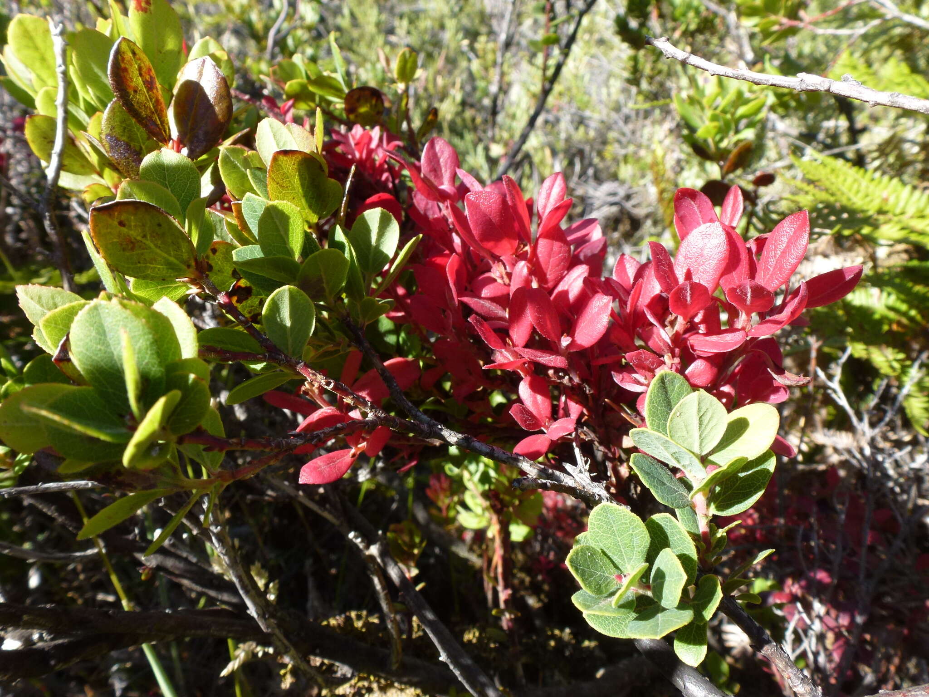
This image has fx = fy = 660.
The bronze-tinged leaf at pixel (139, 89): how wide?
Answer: 0.7 inches.
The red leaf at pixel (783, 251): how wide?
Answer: 0.6 inches.
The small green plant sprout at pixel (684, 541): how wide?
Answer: 2.2 inches.
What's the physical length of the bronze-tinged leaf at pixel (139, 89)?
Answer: 1.6 inches.
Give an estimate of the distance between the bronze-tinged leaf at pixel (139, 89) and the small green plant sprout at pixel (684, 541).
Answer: 9.8 inches.
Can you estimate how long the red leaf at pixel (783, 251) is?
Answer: 1.2 inches.
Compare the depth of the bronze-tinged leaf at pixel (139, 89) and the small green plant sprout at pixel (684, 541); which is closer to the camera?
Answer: The small green plant sprout.
